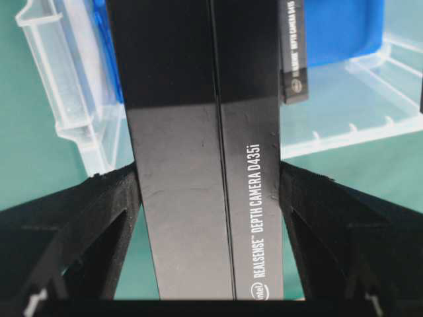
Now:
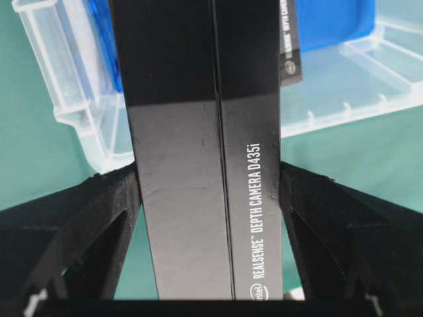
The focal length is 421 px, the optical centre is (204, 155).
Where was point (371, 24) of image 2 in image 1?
[378, 41]
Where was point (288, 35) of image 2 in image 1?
[295, 54]
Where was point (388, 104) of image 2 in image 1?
[394, 126]
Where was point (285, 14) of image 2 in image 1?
[294, 33]
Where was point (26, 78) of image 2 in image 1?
[27, 85]
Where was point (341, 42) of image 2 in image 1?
[348, 58]
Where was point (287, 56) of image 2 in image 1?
[294, 74]
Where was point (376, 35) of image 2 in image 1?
[382, 52]
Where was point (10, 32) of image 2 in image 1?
[13, 38]
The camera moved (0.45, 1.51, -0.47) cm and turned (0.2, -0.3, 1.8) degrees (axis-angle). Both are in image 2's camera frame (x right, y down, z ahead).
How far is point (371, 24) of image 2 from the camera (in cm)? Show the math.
In image 1: (378, 41)
Lens distortion: small
With the camera's turn undone = (378, 41) rotated by (-0.2, 0.3, -1.8) degrees = (377, 37)
Disparity in y = 37 − 24 = 13 px
Pixels from centre = 37 − 155 = -118 px
Depth = (focal length × move down − pixels from centre × move ahead) / disparity = (421 × 1.51 − (-118) × (-0.47)) / 13 = (635.71 − 55.46) / 13 = 580.25 / 13 = 44.6 cm
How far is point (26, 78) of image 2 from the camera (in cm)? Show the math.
In image 1: (27, 85)
Lens distortion: small
With the camera's turn undone = (27, 85) rotated by (-0.2, 0.3, -1.8) degrees = (28, 92)
Disparity in y = 92 − 78 = 14 px
Pixels from centre = 92 − 155 = -63 px
Depth = (focal length × move down − pixels from centre × move ahead) / disparity = (421 × 1.51 − (-63) × (-0.47)) / 14 = (635.71 − 29.61) / 14 = 606.1 / 14 = 43.3 cm
